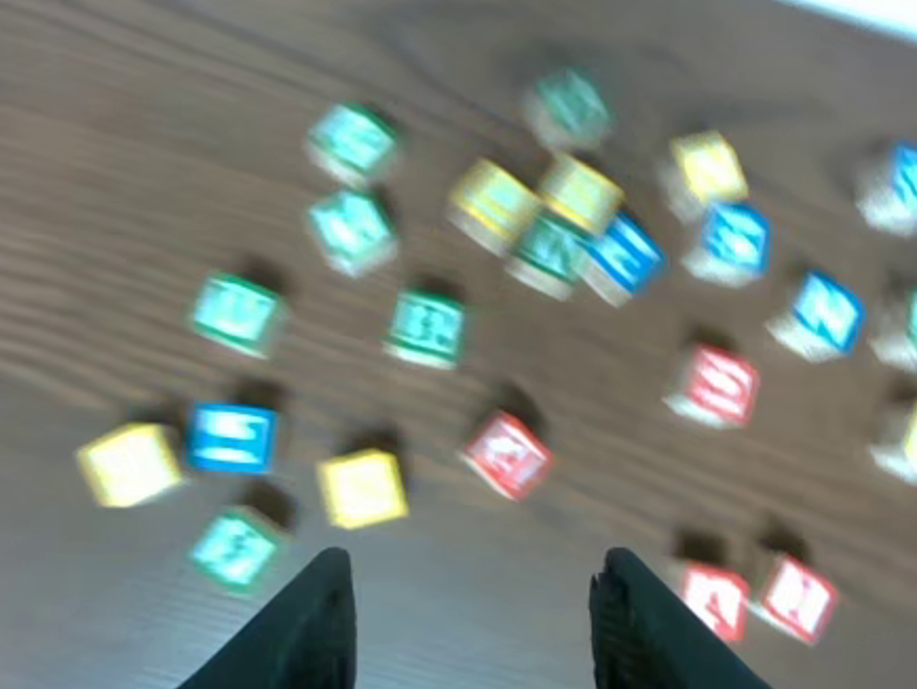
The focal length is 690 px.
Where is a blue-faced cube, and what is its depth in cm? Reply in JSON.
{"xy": [233, 447], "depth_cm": 32.2}
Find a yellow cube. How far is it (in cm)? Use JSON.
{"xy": [360, 478], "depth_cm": 32.5}
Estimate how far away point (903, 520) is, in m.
0.38
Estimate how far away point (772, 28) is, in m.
0.43
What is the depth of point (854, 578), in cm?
37.3
